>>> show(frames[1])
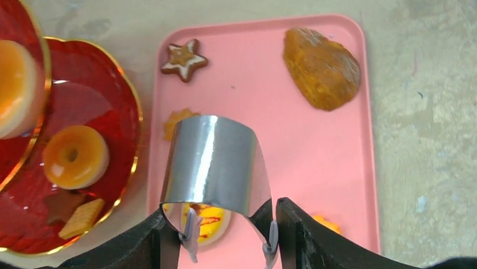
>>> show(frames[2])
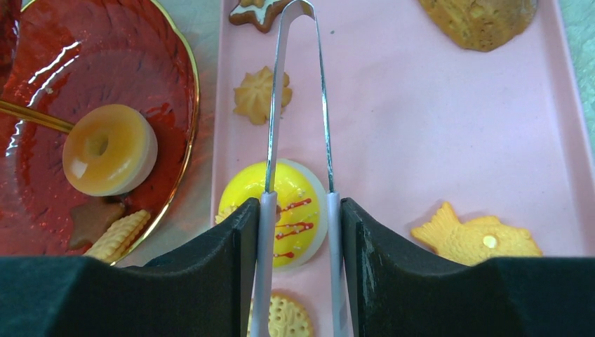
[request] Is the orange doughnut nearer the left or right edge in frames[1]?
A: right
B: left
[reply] B
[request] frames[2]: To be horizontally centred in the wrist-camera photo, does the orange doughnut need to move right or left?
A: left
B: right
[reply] B
